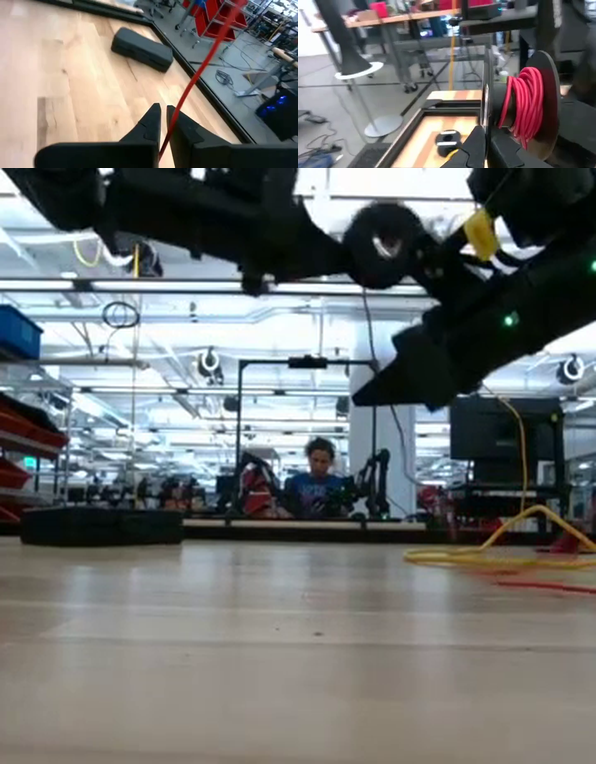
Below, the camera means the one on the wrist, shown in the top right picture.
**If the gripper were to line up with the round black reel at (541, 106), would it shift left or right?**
right

